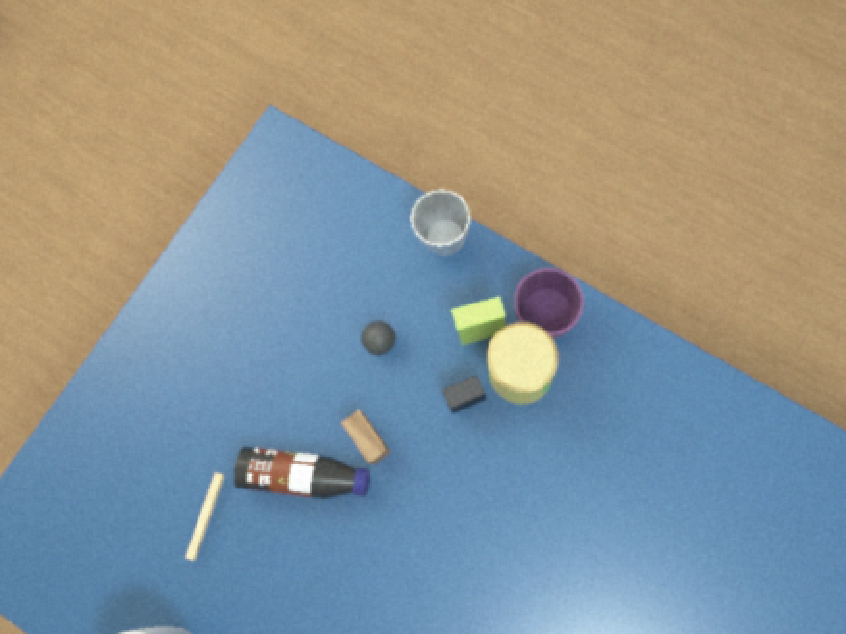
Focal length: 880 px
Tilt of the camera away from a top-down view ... 13 degrees
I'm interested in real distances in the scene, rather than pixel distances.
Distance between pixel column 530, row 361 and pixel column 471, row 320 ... 3.1 inches
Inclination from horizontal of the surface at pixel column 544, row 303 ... 0 degrees
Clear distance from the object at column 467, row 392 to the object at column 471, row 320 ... 1.8 inches
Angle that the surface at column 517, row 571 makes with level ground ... 0 degrees
